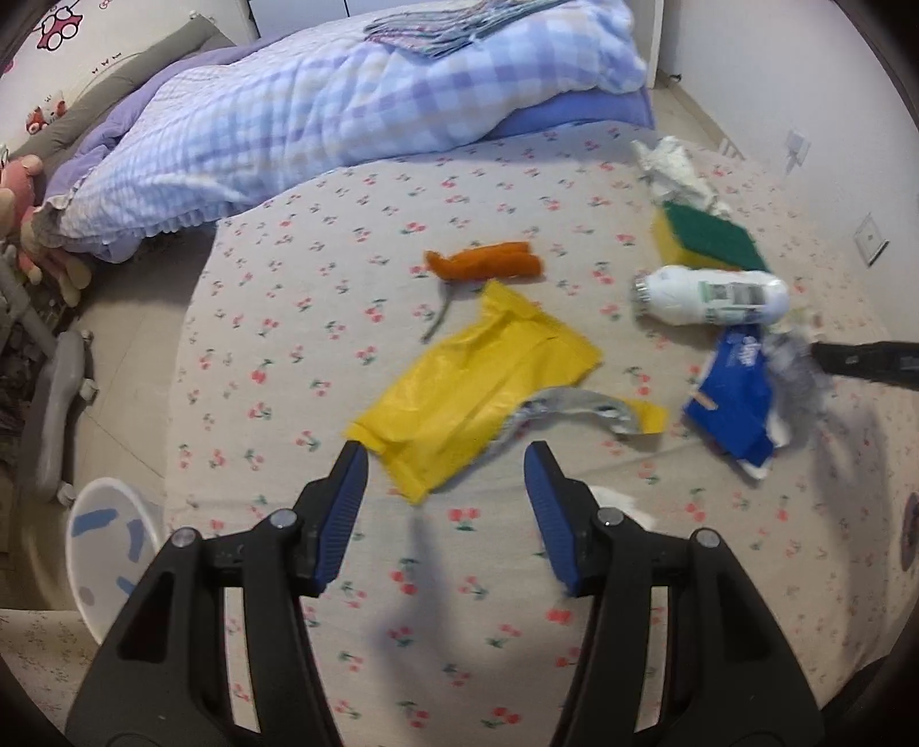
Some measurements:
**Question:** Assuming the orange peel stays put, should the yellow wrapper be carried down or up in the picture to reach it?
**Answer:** up

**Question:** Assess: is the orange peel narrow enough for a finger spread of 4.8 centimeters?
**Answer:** yes

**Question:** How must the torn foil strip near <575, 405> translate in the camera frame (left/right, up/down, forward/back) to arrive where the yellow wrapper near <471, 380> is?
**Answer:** left by 5.2 centimeters, up by 1.3 centimeters, forward by 0.4 centimeters

